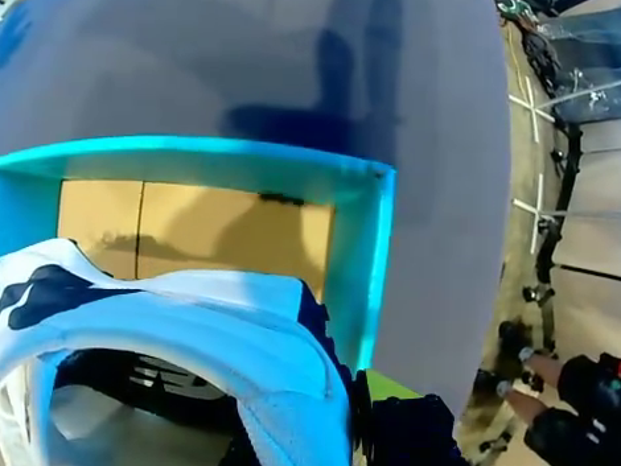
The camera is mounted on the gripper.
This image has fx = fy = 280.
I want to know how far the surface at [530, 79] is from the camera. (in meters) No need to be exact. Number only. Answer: 1.17
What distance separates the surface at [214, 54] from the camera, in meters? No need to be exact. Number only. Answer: 0.27
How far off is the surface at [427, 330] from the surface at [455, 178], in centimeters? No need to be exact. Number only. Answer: 19
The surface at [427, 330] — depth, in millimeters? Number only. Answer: 303
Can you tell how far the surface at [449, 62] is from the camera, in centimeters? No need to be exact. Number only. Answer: 30
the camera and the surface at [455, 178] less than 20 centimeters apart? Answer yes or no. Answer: No.
